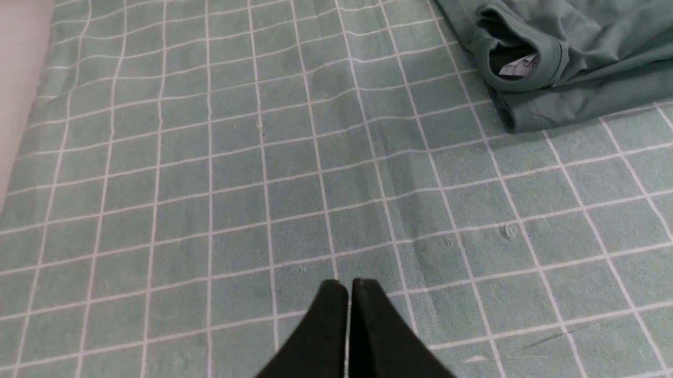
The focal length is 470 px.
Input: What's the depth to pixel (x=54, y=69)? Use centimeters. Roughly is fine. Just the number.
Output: 52
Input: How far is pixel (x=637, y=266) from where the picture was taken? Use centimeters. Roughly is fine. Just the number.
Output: 33
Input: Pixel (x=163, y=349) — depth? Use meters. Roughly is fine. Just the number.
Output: 0.34
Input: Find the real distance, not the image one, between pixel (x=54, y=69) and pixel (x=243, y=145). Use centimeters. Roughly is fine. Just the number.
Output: 25
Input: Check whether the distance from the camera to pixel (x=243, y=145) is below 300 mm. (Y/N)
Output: N
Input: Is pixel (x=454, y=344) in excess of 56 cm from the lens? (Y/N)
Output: N
